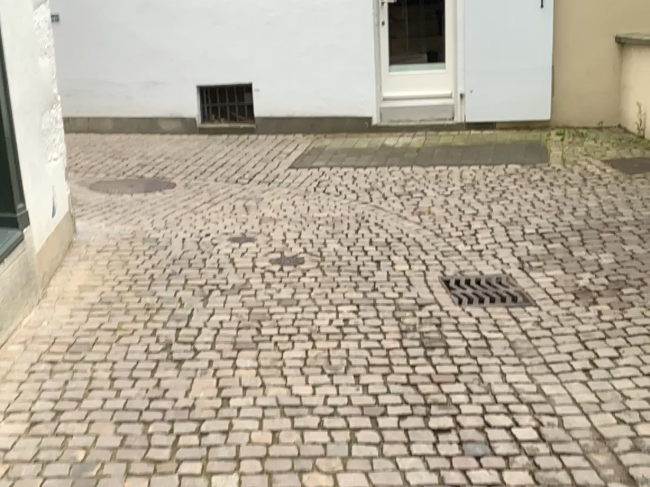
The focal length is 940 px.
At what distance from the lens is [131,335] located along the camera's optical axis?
4298mm

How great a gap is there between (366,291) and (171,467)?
2075 mm

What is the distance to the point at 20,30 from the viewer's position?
183 inches

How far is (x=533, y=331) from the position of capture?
4.31 meters

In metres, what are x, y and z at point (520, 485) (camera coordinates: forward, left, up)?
(2.93, -0.60, -0.74)

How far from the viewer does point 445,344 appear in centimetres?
416

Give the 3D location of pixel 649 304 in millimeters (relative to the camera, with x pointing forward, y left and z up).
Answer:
(4595, -1535, -291)

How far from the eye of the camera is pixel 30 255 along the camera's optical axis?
4663 mm

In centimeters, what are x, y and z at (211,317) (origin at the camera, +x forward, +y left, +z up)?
(453, 55, -36)

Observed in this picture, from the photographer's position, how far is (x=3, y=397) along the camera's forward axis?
3.59m

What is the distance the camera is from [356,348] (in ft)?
13.5

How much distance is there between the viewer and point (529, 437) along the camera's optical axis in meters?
3.26

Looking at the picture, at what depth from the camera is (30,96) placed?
474 centimetres

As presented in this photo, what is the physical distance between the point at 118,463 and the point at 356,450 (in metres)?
0.79
